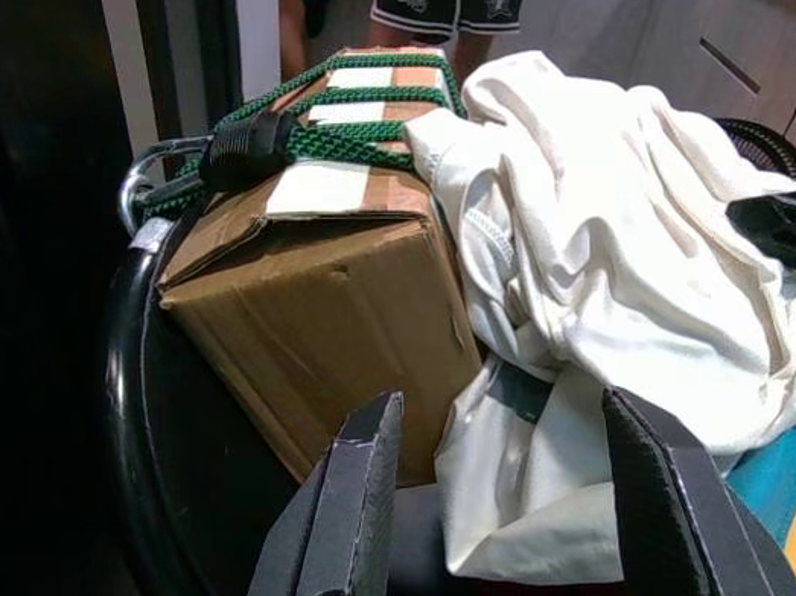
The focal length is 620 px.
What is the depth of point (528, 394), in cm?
25.3
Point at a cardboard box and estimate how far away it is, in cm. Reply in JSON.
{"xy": [315, 297], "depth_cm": 22.7}
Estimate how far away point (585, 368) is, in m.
0.230
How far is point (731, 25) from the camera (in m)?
1.151
